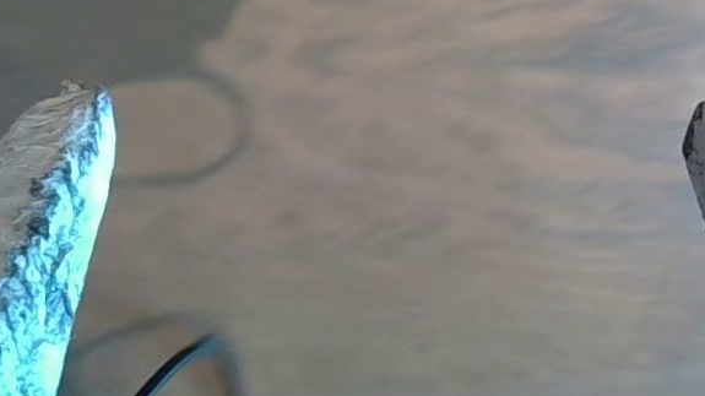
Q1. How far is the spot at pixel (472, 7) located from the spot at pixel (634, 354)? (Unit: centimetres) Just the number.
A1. 34.9

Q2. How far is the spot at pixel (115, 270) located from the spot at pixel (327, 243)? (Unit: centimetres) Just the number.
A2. 12.8

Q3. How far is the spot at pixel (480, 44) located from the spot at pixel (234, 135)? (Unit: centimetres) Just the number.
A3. 14.5

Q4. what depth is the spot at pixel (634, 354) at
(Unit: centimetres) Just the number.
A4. 63.7

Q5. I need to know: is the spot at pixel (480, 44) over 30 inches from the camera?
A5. No.

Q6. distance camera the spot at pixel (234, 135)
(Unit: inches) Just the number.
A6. 17.0

